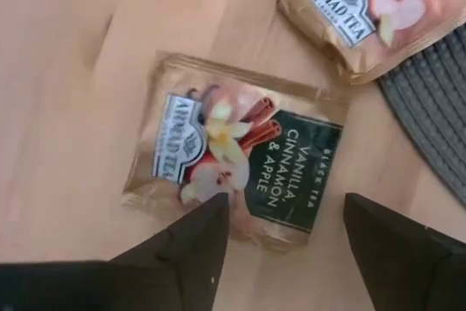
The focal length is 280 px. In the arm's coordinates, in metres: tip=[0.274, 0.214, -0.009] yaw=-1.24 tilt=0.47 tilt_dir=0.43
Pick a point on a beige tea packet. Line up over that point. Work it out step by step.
Beige tea packet: pixel (236, 160)
Where the gripper would land: (290, 204)
Gap right in the image: about -0.021 m
Gap up in the image: about 0.017 m
Image right, in the arm's axes = (cos(yaw), sin(yaw)) = (cos(-1.24), sin(-1.24)) = (0.325, -0.946)
Image up, in the arm's axes = (-sin(yaw), cos(yaw)) = (0.946, 0.325)
Move = gap right * image right + gap up * image up = -0.021 * (0.325, -0.946) + 0.017 * (0.946, 0.325) = (0.009, 0.025) m
Goal = tip + move = (0.274, 0.214) + (0.009, 0.025) = (0.283, 0.239) m
Distance to move = sqrt(0.009^2 + 0.025^2) = 0.027 m
Lined up before moving (within 0.02 m)? 0.027 >= 0.02, so no
